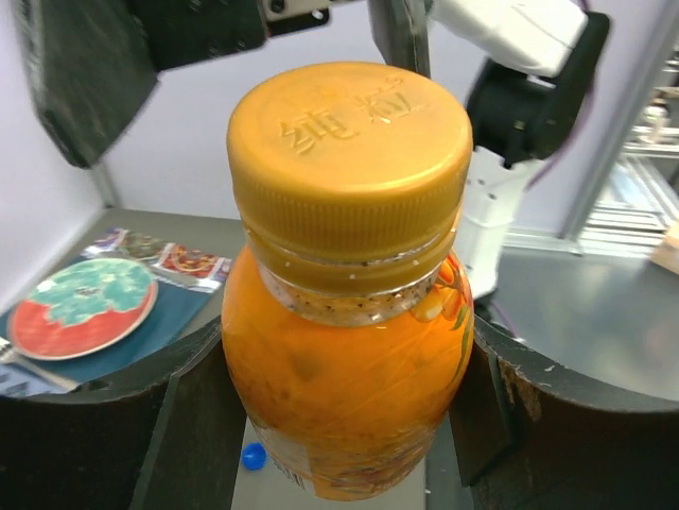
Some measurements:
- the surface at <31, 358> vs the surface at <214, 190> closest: the surface at <31, 358>
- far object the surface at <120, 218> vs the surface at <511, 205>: the surface at <120, 218>
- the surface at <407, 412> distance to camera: 87 mm
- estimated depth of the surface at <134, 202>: 970 mm
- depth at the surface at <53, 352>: 619 mm
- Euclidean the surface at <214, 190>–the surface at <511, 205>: 654 mm
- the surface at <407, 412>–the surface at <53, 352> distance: 708 mm
